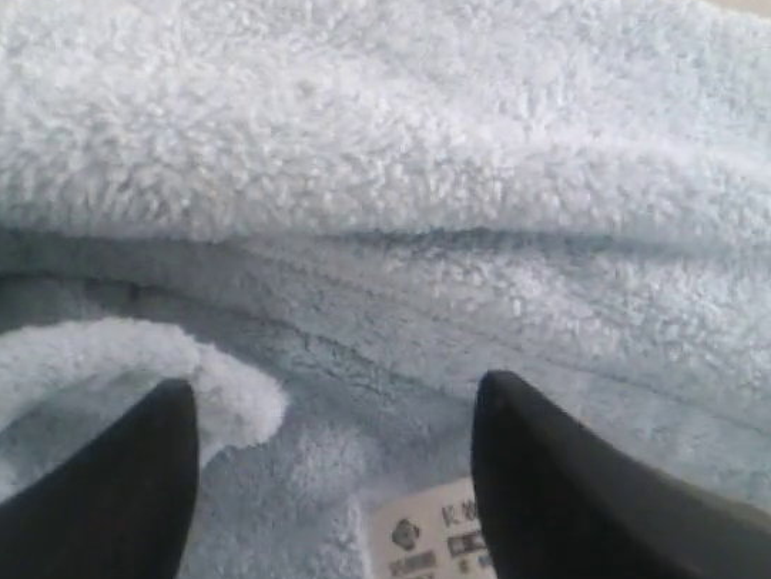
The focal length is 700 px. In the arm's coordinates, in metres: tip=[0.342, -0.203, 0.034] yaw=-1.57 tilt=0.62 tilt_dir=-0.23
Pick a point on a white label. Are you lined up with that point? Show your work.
White label: at (429, 552)
Spot straight below the gripper: (318, 455)
Offset right in the image: about 0.022 m
Offset up in the image: about -0.019 m
Image right, in the arm's axes = (cos(yaw), sin(yaw)) = (cos(-1.57), sin(-1.57)) = (0.001, -1.000)
Image up, in the arm's axes = (-sin(yaw), cos(yaw)) = (1.000, 0.001)
Move = offset right * image right + offset up * image up = 0.022 * (0.001, -1.000) + (-0.019) * (1.000, 0.001) = (-0.019, -0.022) m
Target = tip + move = (0.342, -0.203) + (-0.019, -0.022) = (0.323, -0.225) m
Length of the move = sqrt((-0.019)^2 + (-0.022)^2) = 0.029 m
Lined up (within 0.02 m)? 0.029 >= 0.02, so no
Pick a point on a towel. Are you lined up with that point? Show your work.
Towel: at (328, 196)
Spot straight below the gripper: (318, 455)
Offset right in the image: about -0.005 m
Offset up in the image: about 0.044 m
Image right, in the arm's axes = (cos(yaw), sin(yaw)) = (cos(-1.57), sin(-1.57)) = (0.001, -1.000)
Image up, in the arm's axes = (-sin(yaw), cos(yaw)) = (1.000, 0.001)
Move = offset right * image right + offset up * image up = -0.005 * (0.001, -1.000) + 0.044 * (1.000, 0.001) = (0.044, 0.005) m
Target = tip + move = (0.342, -0.203) + (0.044, 0.005) = (0.386, -0.198) m
Length of the move = sqrt(0.044^2 + 0.005^2) = 0.044 m
Lined up (within 0.02 m)? 0.044 >= 0.02, so no
